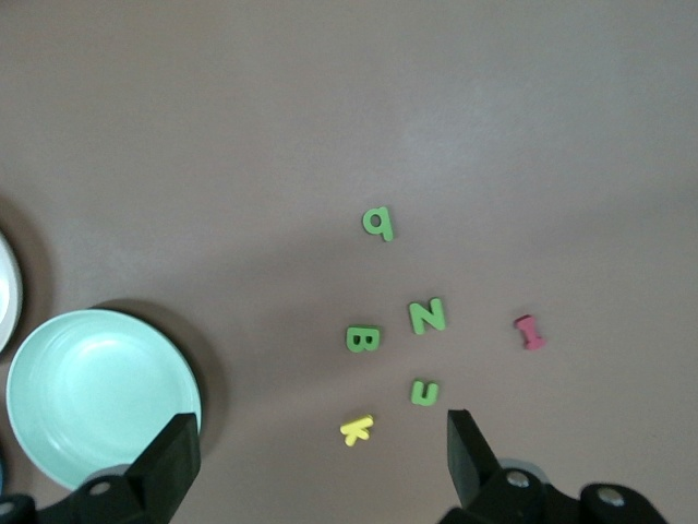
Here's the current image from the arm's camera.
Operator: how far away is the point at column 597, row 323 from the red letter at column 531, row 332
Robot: My estimate is 0.065 m.
